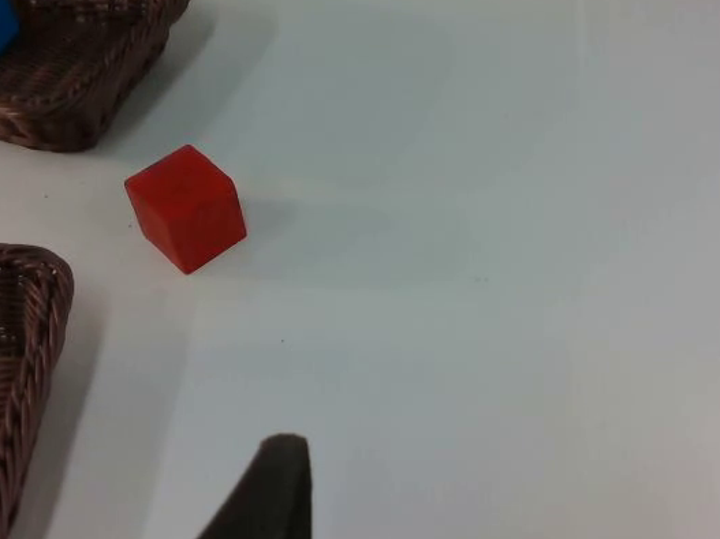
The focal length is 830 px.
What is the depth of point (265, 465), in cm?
10.3
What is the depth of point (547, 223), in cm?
51.7
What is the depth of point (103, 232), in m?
0.538
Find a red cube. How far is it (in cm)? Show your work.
Position in the image: (187, 209)
Opposite edges: (160, 160), (216, 256)
Size in the image = sqrt((216 - 160)^2 + (256 - 160)^2) = 111 px
Actual size: about 6.7 cm
Depth = focal length * actual size / size in the image = 830 * 6.7 / 111 = 50.1 cm
